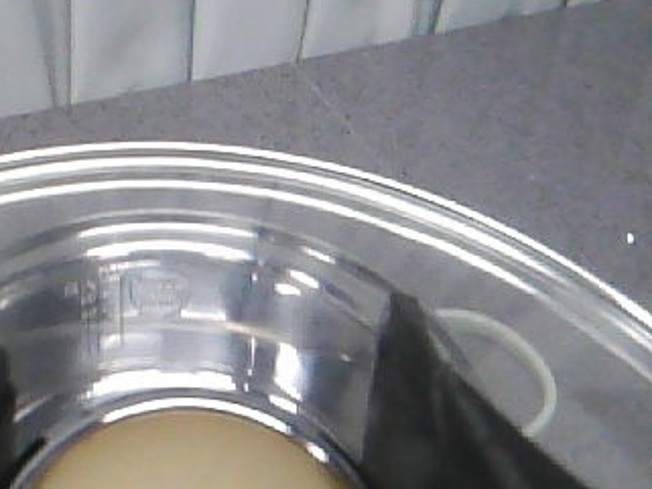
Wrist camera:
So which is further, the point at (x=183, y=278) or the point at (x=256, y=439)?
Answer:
The point at (x=183, y=278)
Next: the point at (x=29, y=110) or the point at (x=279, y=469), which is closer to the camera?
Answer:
The point at (x=279, y=469)
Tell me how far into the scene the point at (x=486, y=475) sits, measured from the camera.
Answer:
93mm
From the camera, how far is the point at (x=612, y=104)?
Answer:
789mm
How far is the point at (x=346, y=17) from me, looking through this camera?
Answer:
783mm
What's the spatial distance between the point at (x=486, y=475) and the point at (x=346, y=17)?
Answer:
718mm
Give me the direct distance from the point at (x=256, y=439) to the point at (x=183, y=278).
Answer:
76mm
